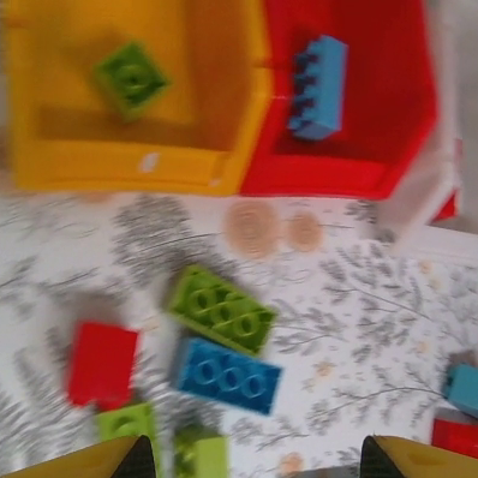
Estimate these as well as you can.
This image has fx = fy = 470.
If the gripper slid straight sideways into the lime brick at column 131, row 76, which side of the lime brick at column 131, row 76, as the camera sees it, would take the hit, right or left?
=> Right
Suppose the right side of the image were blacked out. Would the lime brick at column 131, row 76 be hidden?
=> No
